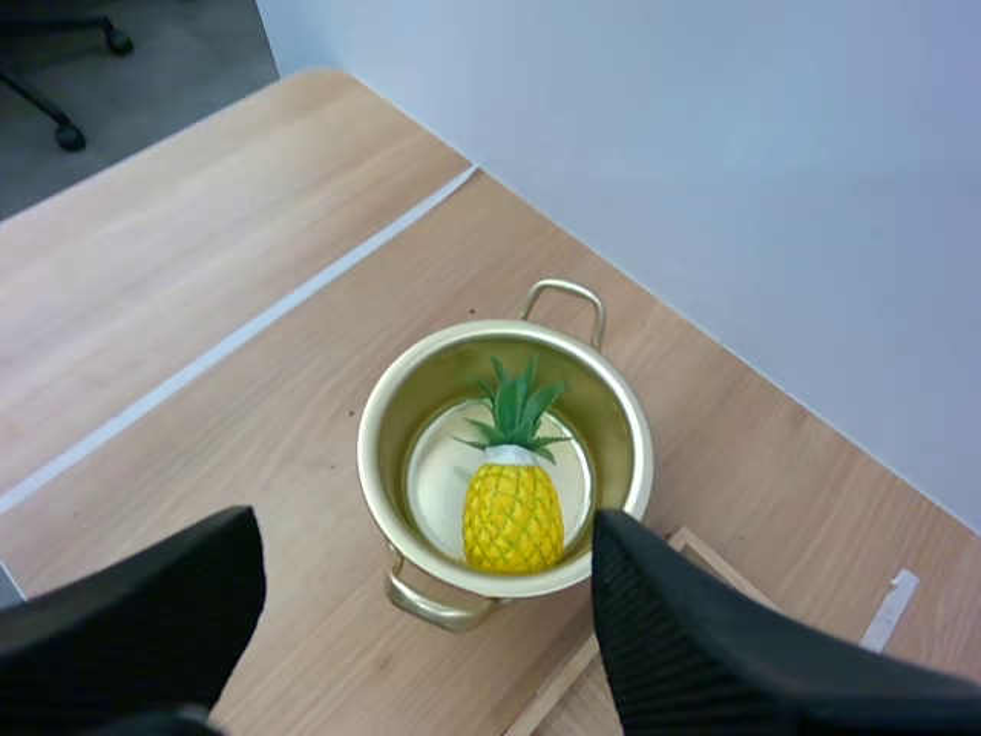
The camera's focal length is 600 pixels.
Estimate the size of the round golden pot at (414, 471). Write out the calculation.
Actual span ≈ 16.3 cm
Edges: (371, 512), (636, 399)
Apparent span = √((636 - 371)² + (512 - 399)²) = 288 px
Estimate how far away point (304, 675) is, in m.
0.333
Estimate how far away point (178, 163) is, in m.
0.517
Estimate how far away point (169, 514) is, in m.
0.372
